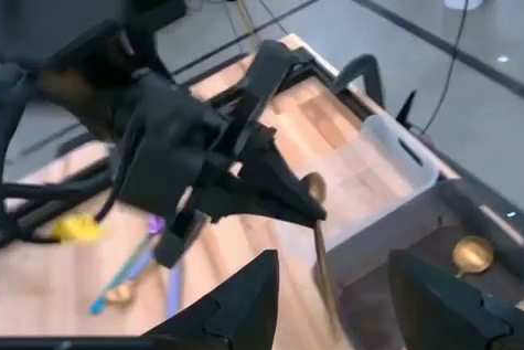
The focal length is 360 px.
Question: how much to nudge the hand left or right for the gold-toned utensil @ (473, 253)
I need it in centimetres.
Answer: Right by 18.2 cm

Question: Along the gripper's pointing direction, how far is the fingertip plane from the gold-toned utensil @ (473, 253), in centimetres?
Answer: 26.0 cm

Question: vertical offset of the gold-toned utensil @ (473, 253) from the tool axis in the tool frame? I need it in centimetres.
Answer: Down by 14.1 cm

